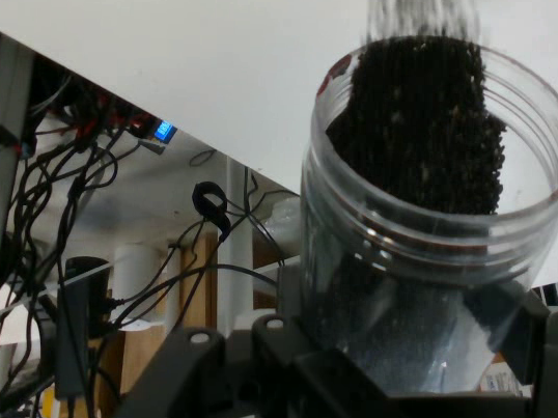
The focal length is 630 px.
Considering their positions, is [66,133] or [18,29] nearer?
[18,29]

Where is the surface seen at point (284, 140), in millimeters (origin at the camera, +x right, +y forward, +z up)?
(4, 468, 51)

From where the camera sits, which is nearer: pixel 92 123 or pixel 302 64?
pixel 302 64

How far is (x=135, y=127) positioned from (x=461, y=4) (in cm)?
56.5

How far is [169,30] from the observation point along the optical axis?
36.4 centimetres

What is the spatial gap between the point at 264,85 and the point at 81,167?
0.431 m

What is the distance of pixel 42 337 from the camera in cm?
74.3

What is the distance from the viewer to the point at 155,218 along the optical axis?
5.905 feet

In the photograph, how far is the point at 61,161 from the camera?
710 mm

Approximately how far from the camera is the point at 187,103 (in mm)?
423

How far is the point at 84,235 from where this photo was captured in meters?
1.884

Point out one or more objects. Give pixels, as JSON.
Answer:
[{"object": "jar", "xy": [435, 207]}]

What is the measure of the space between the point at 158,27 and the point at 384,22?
129 millimetres

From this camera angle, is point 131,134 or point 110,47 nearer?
point 110,47

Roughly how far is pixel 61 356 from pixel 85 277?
7.7 cm

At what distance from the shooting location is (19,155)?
0.649 metres

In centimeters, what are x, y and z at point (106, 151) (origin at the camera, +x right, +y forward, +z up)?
(-20.7, 76.7, 6.9)

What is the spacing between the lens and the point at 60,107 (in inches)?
29.54
